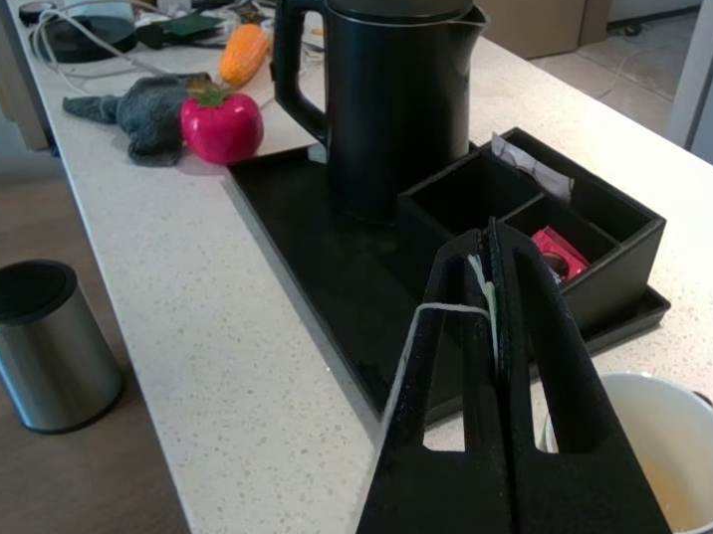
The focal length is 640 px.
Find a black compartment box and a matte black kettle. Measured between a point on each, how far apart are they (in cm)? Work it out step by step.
Black compartment box: pixel (478, 190), depth ~ 54.9 cm
Matte black kettle: pixel (403, 19), depth ~ 47.9 cm
Gap across the image ~ 13.4 cm
Depth gap = 54.9 - 47.9 = 7.0 cm
Distance = sqrt(gap across the image**2 + depth gap**2) = sqrt(13.4**2 + 7.0**2) = 15.1 cm
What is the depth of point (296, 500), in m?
0.368
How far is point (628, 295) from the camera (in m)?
0.471
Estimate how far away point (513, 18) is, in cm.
294.9
